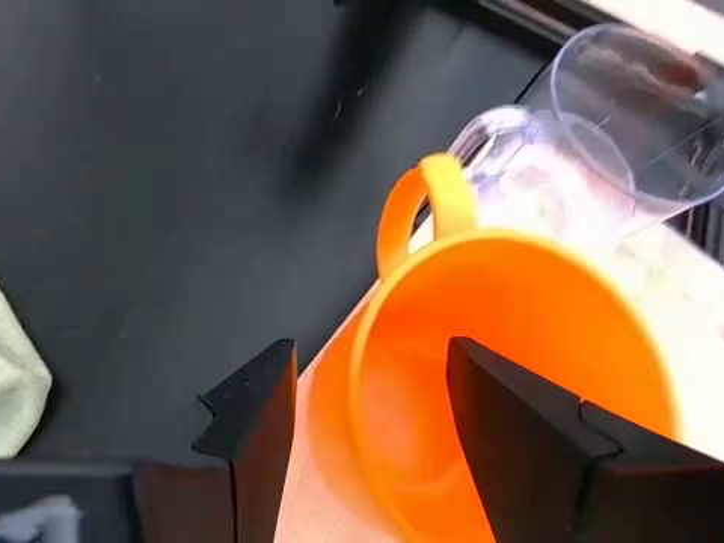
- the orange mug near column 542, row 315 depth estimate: 15.3 cm
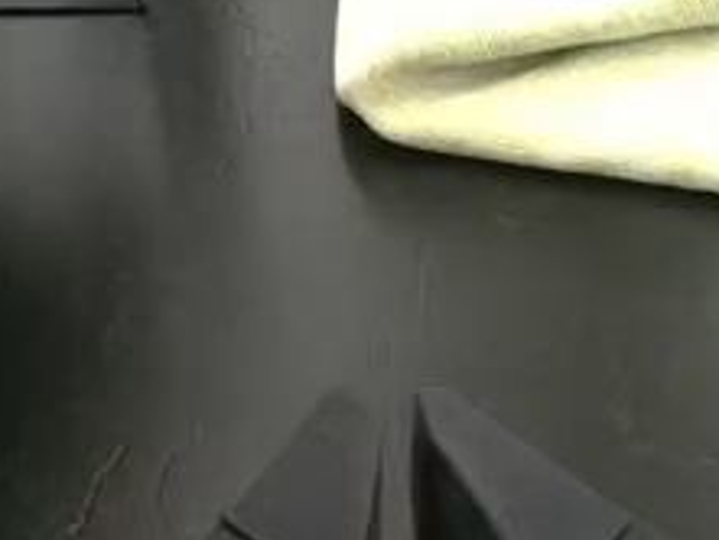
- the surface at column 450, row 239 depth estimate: 33.8 cm
